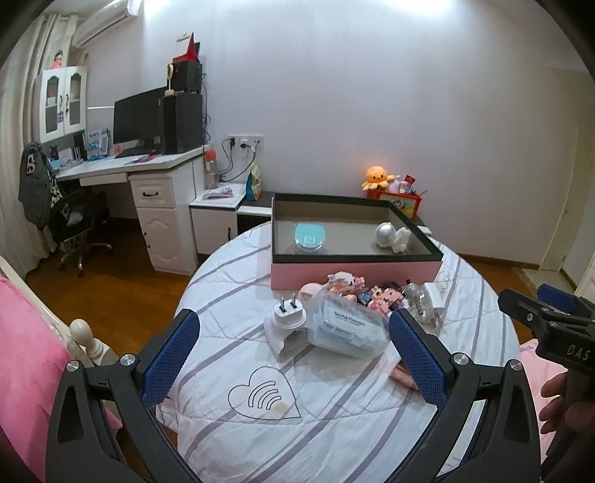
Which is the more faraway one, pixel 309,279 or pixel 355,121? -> Pixel 355,121.
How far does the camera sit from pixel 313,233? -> 38.3 cm.
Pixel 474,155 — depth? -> 123.4 cm.
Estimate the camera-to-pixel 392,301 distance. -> 26.8 cm.
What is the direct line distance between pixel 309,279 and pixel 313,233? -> 9.5 cm.
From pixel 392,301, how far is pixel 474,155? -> 175.4 cm.
